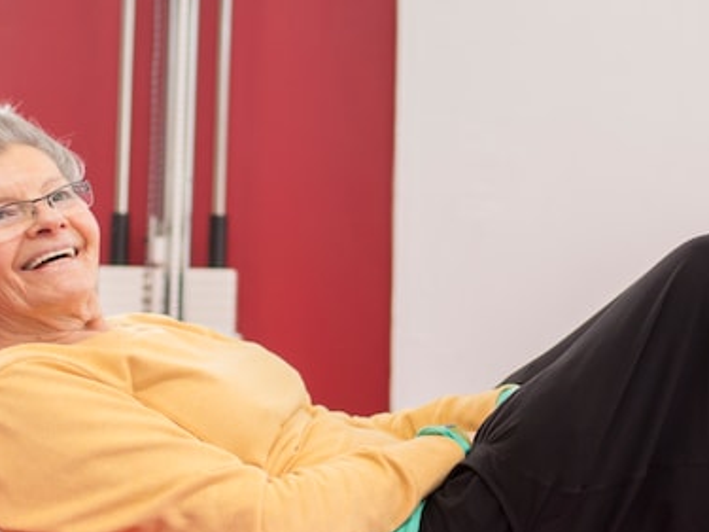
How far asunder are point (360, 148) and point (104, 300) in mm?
813

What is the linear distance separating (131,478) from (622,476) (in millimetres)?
585

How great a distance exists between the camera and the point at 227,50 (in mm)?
4077

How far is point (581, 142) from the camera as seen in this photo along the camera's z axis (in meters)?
3.76

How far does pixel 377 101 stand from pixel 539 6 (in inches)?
23.8

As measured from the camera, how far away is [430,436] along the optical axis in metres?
2.05

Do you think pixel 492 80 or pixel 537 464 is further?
pixel 492 80

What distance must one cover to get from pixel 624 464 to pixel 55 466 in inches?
26.3

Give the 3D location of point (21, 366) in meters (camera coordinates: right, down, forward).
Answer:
(-0.39, 0.12, 1.78)

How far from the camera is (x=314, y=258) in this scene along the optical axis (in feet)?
13.7

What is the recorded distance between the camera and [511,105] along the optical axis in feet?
12.4

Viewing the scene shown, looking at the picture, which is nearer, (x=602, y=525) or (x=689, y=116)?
(x=602, y=525)

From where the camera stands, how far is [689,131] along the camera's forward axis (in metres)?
3.76

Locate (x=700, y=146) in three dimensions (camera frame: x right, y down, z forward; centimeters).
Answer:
(87, -30, 376)

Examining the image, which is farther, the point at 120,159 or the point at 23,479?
the point at 120,159

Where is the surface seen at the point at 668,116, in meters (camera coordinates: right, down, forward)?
(0.79, -0.38, 3.76)

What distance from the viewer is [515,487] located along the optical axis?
1835 millimetres

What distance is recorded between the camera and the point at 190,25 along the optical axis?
13.1 ft

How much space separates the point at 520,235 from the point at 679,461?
1.97 metres

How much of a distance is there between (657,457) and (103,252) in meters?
2.56

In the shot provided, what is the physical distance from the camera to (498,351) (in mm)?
3753
